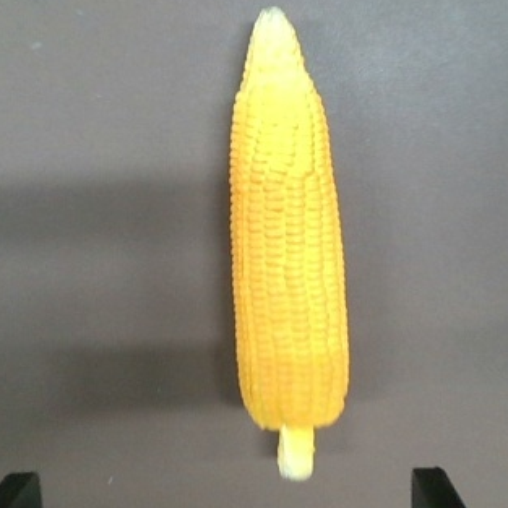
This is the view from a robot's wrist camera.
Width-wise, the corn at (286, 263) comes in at five centimetres.
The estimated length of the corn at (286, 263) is twenty-one centimetres.
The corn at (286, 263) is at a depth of twenty-six centimetres.
